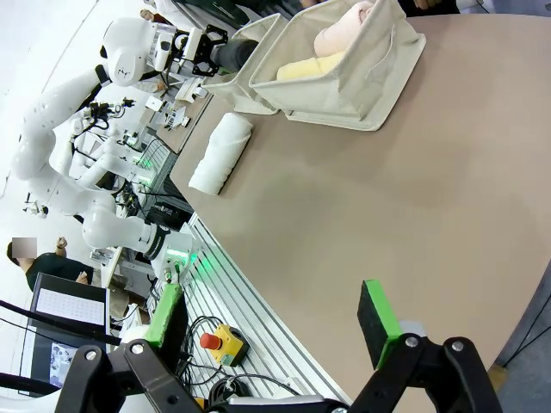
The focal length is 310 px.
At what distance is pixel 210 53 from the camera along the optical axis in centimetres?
70.0

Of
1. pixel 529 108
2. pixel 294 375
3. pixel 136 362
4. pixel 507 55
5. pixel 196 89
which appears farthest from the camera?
pixel 196 89

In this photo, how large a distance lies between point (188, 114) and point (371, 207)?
213.0 centimetres

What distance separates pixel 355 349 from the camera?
0.345 m

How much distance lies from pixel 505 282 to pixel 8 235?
4550mm

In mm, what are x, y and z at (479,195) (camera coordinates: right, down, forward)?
(230, -20, 301)

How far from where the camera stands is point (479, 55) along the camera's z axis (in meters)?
0.347

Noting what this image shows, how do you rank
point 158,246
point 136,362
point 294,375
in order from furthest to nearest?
1. point 158,246
2. point 294,375
3. point 136,362

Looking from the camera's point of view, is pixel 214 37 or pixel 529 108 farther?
pixel 214 37

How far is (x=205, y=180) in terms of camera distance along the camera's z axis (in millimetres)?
739

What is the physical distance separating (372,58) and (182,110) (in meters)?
2.254

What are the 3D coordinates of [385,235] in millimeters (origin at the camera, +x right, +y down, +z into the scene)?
(139, 29, 381)

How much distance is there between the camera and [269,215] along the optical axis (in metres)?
0.579

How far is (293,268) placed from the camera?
0.481 meters

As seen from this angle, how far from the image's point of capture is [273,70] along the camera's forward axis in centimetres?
61.3

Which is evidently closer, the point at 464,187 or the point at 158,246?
the point at 464,187

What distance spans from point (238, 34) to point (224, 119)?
323 millimetres

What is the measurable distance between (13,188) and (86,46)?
7.034 ft

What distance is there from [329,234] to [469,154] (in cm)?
22.8

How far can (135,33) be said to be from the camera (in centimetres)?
61.2

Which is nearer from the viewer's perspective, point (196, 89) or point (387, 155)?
point (387, 155)

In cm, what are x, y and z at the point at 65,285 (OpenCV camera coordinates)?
(-94.7, 32.4, 114.2)

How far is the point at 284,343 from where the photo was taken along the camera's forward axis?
62.3 cm
